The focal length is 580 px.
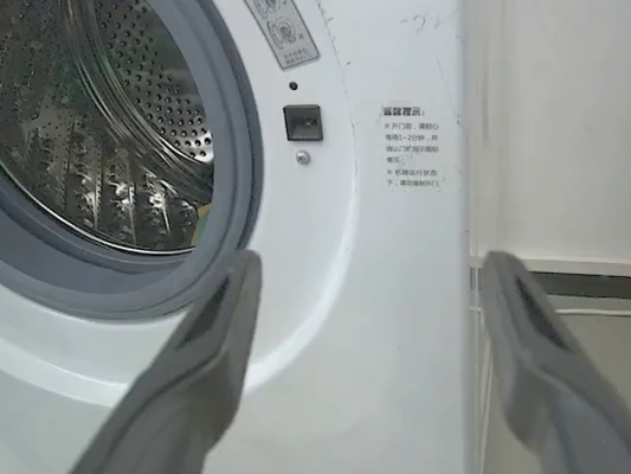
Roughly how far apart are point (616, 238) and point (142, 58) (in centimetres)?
70.9

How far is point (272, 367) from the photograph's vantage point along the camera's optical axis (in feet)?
1.426

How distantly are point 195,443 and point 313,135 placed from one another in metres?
0.284

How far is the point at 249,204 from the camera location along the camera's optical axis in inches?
15.32

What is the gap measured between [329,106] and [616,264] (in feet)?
2.295

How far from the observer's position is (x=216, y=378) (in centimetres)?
8.6

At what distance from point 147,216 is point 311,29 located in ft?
0.954

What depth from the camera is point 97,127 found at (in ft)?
1.744

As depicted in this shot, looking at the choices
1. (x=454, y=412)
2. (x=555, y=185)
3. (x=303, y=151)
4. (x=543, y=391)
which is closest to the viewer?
(x=543, y=391)

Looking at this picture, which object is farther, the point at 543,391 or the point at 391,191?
the point at 391,191

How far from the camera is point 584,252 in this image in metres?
0.865

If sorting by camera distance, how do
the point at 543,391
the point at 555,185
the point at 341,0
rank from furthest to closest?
the point at 555,185 > the point at 341,0 > the point at 543,391

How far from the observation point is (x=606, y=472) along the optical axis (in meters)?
0.068

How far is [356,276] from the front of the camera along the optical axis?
0.364 meters

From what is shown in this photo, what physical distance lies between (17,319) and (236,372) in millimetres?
514

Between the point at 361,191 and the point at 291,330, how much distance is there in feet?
0.456

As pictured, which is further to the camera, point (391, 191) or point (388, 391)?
point (388, 391)

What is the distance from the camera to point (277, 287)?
0.415 meters

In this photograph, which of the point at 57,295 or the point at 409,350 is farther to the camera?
the point at 57,295

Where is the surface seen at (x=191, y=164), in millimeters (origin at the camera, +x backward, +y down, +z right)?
(-516, -65, -109)

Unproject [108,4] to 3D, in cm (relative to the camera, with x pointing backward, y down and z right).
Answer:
(-47.4, -18.9, -16.7)

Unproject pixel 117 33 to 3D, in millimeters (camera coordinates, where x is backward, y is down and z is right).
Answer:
(-485, -169, -163)

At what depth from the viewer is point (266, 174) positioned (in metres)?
0.375
